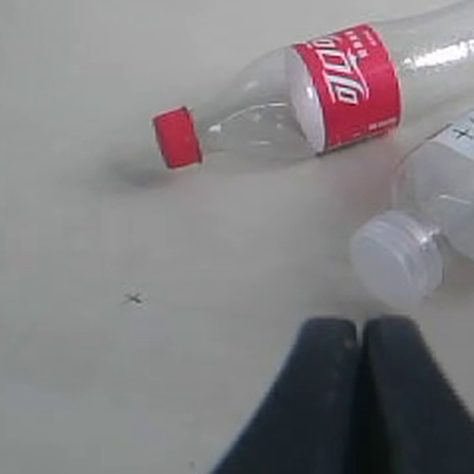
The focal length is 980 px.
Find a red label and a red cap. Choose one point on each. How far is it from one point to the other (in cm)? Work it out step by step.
Red label: at (349, 64), depth ≈ 54.3 cm
Red cap: at (178, 134), depth ≈ 52.9 cm
Difference in the image plane ≈ 10.0 cm
Depth difference = 54.3 − 52.9 = 1.4 cm
Distance = √(difference in the image plane² + depth difference²) = √(10.0² + 1.4²) = 10.1 cm
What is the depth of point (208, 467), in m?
0.398
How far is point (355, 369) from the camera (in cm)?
10.1
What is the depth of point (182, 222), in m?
0.528
